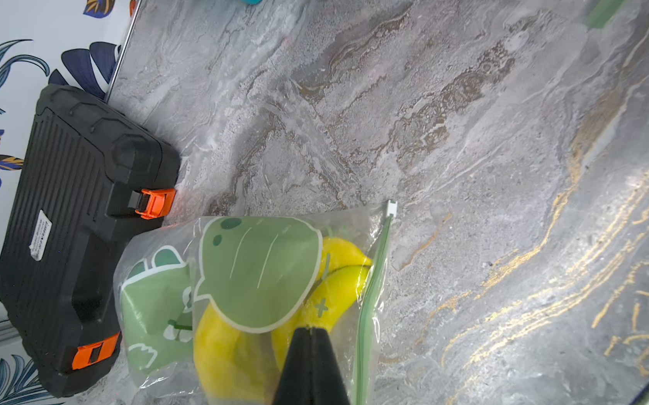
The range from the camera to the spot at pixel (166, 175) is 0.333 meters.
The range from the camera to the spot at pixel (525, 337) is 0.210 meters.
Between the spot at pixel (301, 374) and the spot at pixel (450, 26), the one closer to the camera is the spot at pixel (301, 374).
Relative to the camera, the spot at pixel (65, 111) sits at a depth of 0.343 meters.
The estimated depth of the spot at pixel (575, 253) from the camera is 0.199 meters.
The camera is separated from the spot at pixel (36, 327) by 0.363 meters.
